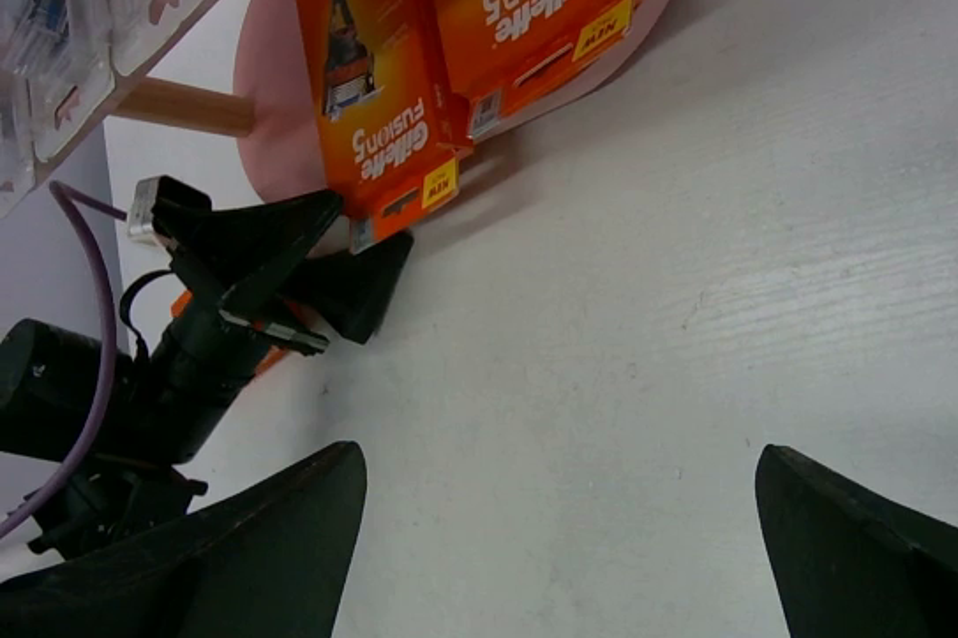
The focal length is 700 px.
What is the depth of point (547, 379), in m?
0.372
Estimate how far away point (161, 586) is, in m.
0.075
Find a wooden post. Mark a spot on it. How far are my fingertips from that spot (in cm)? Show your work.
Where the fingertips would meet: pixel (547, 444), depth ≈ 14.9 cm
Wooden post: pixel (163, 103), depth ≈ 45.5 cm
Ahead = object depth − fingertip depth = 45.5 − 14.9 = 30.6 cm
Right of the fingertips ≈ -26.0 cm
Down from the fingertips ≈ -18.7 cm
Distance = √(ahead² + right² + down²) = √(30.6² + (-26.0)² + (-18.7)²) = 44.3 cm
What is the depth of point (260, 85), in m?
0.496
